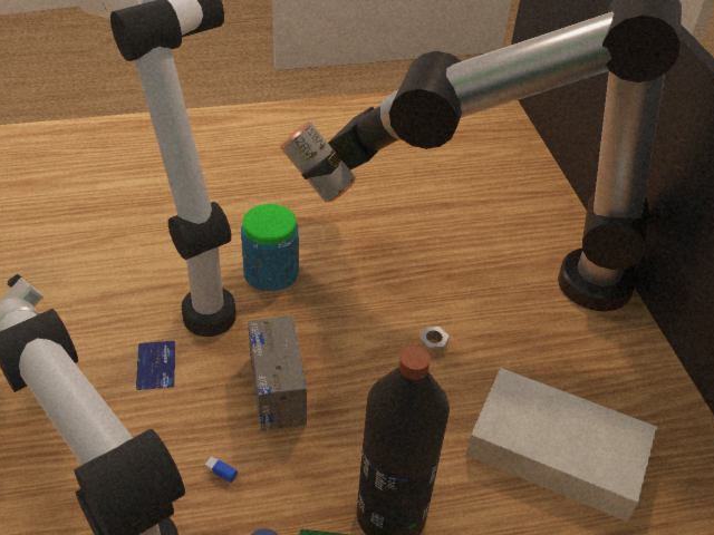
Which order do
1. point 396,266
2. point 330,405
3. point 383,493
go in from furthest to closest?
point 396,266 > point 330,405 > point 383,493

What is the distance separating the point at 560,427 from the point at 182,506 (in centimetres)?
49.8

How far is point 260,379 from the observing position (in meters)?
1.086

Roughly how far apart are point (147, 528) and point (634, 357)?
2.456 feet

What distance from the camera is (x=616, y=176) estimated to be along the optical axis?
116.9 cm

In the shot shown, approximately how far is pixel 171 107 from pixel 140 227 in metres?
0.413

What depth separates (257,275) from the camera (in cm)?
128.7

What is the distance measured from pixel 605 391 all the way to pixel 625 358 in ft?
0.252

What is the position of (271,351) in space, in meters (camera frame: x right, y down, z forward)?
(-0.115, 0.114, 1.120)

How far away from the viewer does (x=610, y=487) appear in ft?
3.408

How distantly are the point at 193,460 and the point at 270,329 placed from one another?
0.666 feet

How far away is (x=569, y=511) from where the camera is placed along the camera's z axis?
3.502 feet

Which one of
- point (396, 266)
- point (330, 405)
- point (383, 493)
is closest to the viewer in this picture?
point (383, 493)

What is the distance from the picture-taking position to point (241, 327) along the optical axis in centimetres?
125.8

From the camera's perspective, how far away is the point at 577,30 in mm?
1041

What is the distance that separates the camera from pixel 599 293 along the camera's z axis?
129.7 cm

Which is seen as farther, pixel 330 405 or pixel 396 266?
pixel 396 266

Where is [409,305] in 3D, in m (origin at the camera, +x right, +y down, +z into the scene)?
(0.083, 0.060, 1.307)

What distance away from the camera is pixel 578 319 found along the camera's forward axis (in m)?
1.304

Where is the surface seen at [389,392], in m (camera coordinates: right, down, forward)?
(0.034, 0.129, 0.854)

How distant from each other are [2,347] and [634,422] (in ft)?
2.623
